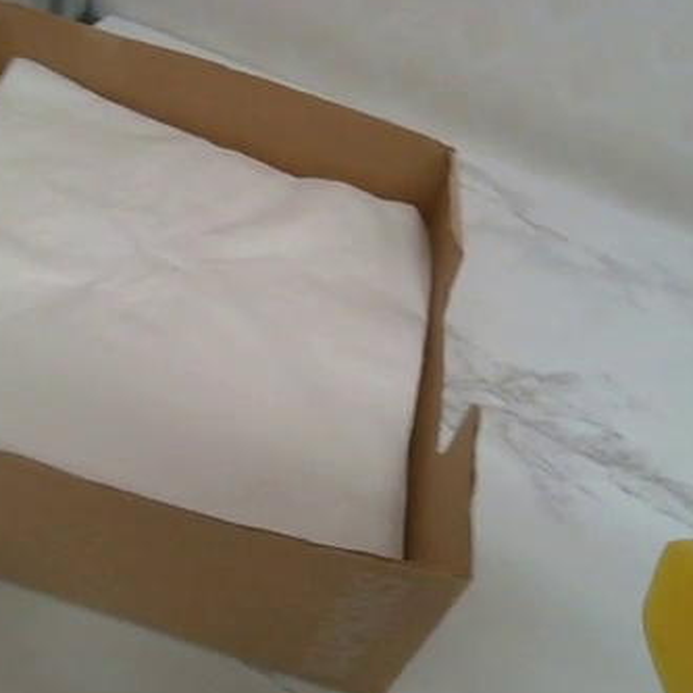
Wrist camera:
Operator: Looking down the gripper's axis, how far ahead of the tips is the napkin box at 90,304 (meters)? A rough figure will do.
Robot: about 0.16 m
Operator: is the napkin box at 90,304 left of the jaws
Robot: yes
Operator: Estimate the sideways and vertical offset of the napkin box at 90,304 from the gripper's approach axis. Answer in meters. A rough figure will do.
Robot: 0.05 m to the left, then 0.05 m down
